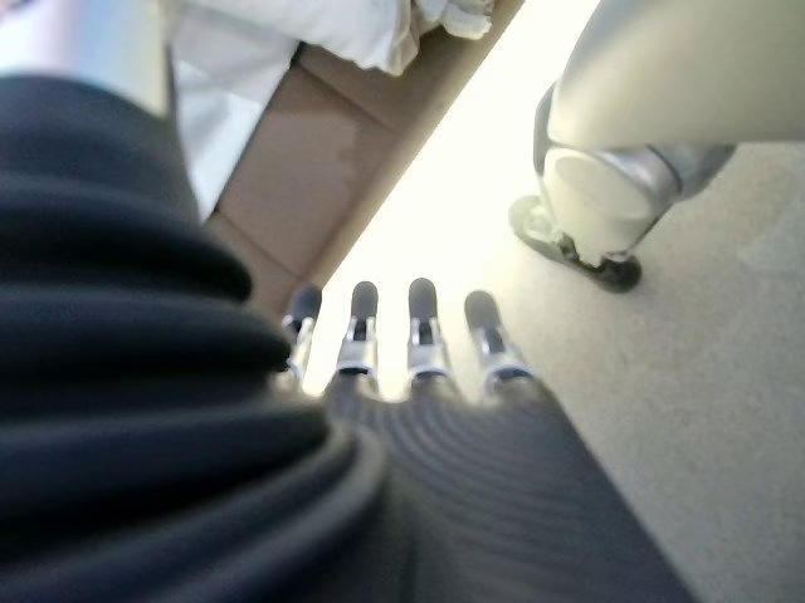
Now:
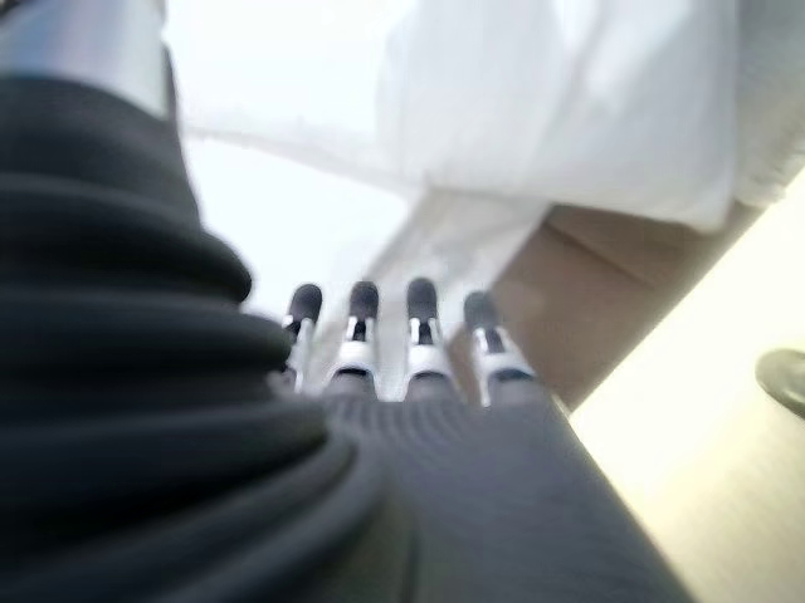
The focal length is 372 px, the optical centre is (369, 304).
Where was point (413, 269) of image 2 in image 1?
hidden
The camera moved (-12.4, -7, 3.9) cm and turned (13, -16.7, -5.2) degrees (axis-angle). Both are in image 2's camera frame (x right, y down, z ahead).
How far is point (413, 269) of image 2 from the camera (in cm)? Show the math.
Match in image 1: hidden, so can't triangulate
Depth: about 46.5 cm
